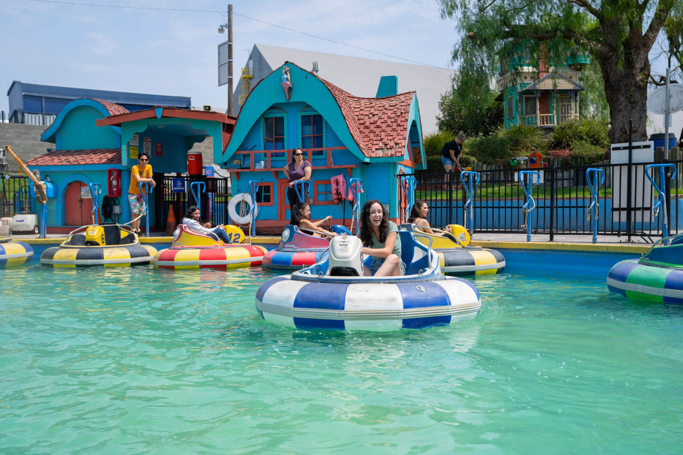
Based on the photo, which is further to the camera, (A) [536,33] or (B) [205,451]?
(A) [536,33]

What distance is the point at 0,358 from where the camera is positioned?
4.91 meters

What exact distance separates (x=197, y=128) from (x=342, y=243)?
12340mm

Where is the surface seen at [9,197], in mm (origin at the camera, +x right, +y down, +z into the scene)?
(-11560, -1059, 18859)

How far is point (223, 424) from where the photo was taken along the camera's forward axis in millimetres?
3467

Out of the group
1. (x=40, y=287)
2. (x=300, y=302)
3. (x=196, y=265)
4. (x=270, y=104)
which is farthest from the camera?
(x=270, y=104)

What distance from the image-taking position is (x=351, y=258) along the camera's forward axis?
6.01 m

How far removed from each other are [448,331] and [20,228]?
16280 mm

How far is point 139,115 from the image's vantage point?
55.0ft

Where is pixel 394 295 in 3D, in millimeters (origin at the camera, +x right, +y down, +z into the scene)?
(547, 709, 5605)

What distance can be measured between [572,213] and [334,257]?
11748mm

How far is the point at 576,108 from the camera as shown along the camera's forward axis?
36156 millimetres

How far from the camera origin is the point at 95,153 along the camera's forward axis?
60.3 feet

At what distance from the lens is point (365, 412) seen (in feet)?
12.0

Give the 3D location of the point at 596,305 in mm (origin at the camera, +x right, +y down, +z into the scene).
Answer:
(3428, 1049, 7277)

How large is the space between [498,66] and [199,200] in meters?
11.0

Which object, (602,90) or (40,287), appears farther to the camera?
(602,90)

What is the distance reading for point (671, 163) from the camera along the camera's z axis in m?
10.6

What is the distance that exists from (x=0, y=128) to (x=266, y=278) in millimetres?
21190

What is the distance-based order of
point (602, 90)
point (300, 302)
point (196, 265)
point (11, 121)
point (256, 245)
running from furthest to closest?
point (11, 121)
point (602, 90)
point (256, 245)
point (196, 265)
point (300, 302)

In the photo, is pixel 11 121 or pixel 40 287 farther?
pixel 11 121

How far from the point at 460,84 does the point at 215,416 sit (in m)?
17.2

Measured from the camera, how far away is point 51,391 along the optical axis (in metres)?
4.07
